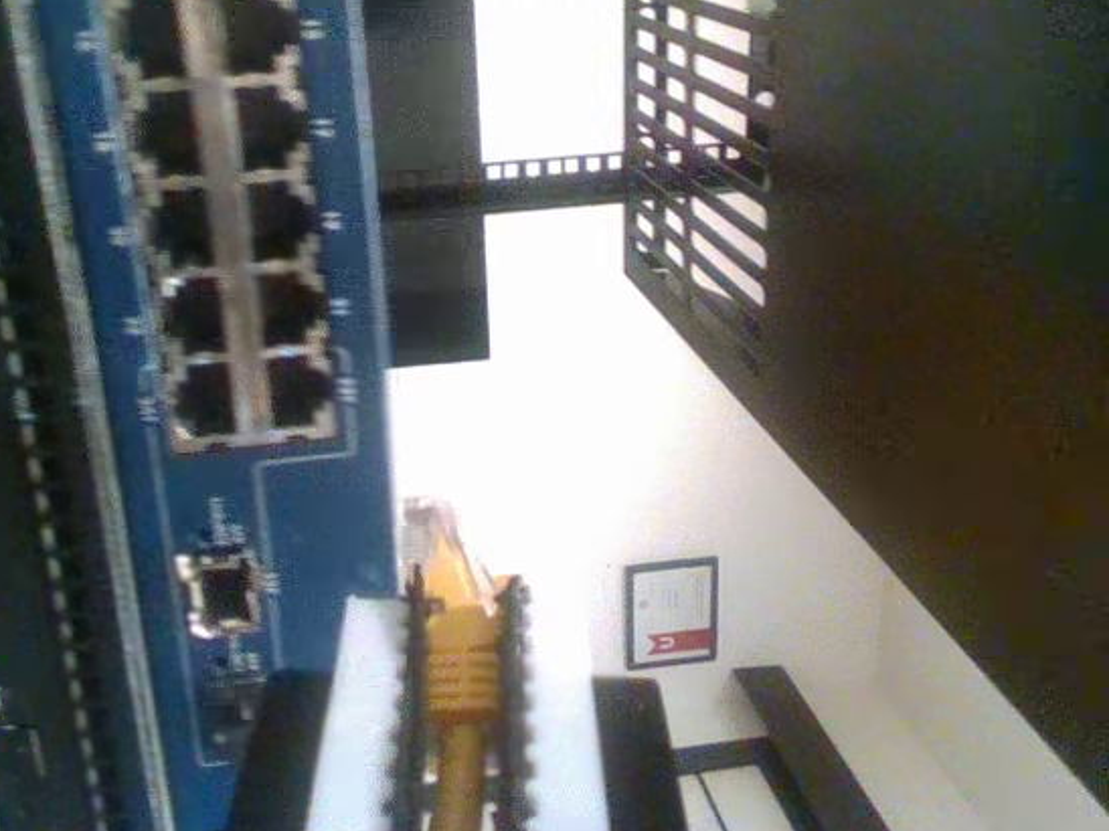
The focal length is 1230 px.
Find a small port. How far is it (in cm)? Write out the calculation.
Pixel: (262, 29)
Edges: (225, 32), (295, 23)
Apparent span = √((295 - 225)² + (32 - 23)²) = 71 px
Physical span ≈ 1.0 cm
Distance from the camera = focal length · physical span / apparent span = 1230 · 1.0 / 71 = 17.3 cm
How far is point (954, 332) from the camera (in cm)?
32.9
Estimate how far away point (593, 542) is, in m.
3.733
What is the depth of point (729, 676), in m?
4.033
